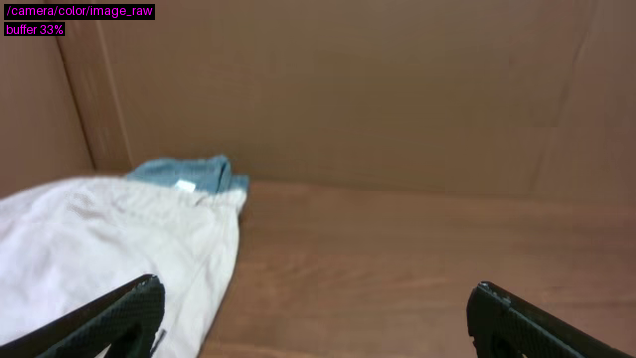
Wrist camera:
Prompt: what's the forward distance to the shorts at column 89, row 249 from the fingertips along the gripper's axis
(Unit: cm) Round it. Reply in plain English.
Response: 22cm from the fingertips.

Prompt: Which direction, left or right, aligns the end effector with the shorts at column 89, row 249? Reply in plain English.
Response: Left, that's it.

